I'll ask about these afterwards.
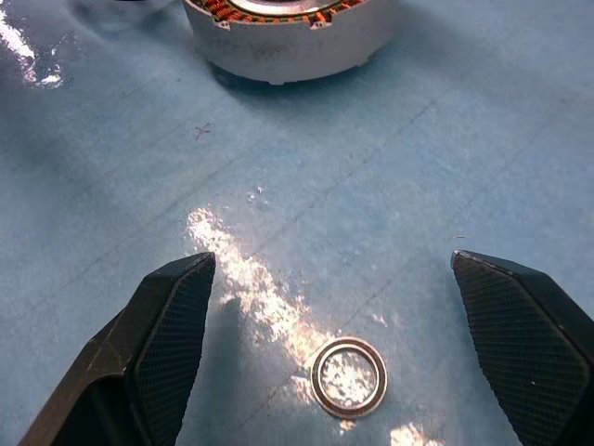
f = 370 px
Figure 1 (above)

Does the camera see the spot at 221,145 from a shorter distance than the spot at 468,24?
Yep.

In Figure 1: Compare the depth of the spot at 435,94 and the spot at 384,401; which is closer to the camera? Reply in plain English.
Of the spot at 435,94 and the spot at 384,401, the camera is closer to the spot at 384,401.

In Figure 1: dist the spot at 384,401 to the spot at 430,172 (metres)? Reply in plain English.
The vector from the spot at 384,401 to the spot at 430,172 has a length of 0.080 meters.

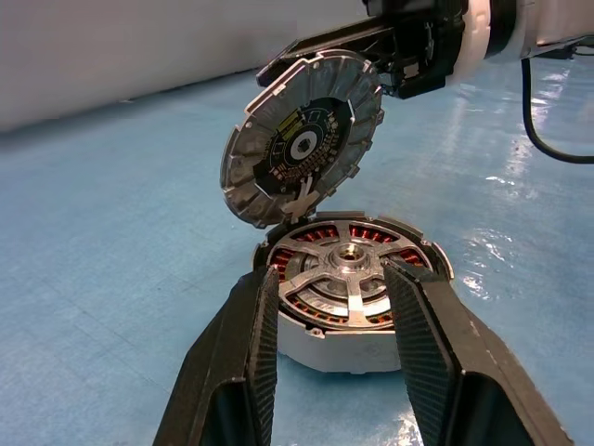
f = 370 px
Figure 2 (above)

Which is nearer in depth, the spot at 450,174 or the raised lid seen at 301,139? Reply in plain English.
The nearer to the camera, of the spot at 450,174 and the raised lid seen at 301,139, is the raised lid seen at 301,139.

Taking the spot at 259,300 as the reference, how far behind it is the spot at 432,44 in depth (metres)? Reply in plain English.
The front-to-back separation from the spot at 259,300 back to the spot at 432,44 is 0.101 meters.

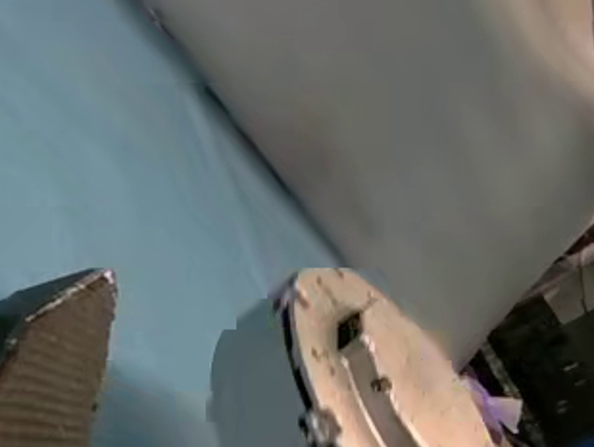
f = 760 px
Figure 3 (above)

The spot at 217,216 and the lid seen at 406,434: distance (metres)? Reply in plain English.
As the crow flies, the spot at 217,216 to the lid seen at 406,434 is 0.315 meters.

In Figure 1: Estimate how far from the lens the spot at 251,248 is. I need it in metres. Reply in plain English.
Seen from the camera, the spot at 251,248 lies at a depth of 0.125 meters.

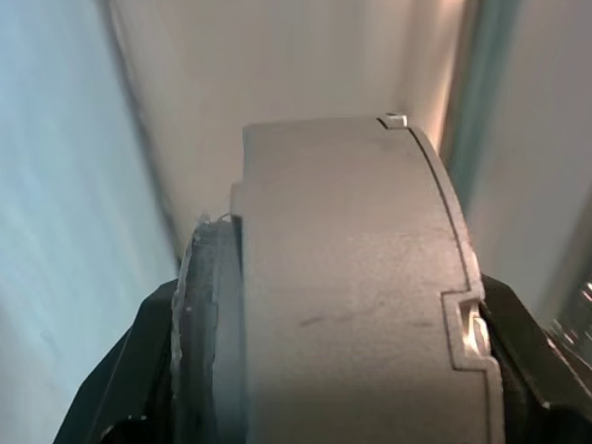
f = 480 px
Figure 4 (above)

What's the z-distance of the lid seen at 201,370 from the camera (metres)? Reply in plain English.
The depth of the lid seen at 201,370 is 0.069 meters.

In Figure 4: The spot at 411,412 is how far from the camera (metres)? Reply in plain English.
The z-distance from the camera to the spot at 411,412 is 0.062 meters.

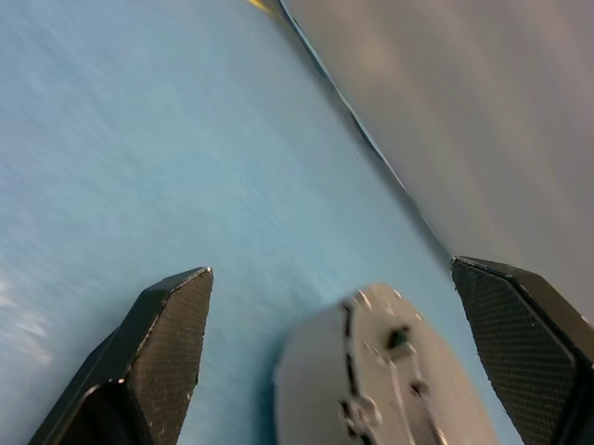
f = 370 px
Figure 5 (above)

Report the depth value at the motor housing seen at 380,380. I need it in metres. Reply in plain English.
The camera depth at the motor housing seen at 380,380 is 0.111 meters.

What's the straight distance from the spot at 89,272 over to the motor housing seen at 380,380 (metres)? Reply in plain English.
A straight line from the spot at 89,272 to the motor housing seen at 380,380 would be 0.092 meters long.

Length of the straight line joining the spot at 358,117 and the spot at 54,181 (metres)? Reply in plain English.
The Euclidean distance from the spot at 358,117 to the spot at 54,181 measures 0.460 meters.

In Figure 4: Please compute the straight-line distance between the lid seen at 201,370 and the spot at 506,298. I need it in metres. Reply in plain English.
The straight-line distance between the lid seen at 201,370 and the spot at 506,298 is 0.050 meters.

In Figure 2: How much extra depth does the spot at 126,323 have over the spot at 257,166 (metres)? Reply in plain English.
Behind the spot at 257,166, at a greater camera distance, sits the spot at 126,323, by 0.032 meters.

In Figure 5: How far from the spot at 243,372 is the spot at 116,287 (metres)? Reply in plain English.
The distance of the spot at 116,287 from the spot at 243,372 is about 0.053 meters.

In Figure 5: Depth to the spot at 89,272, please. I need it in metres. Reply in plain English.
The distance between the lens and the spot at 89,272 is 0.104 meters.

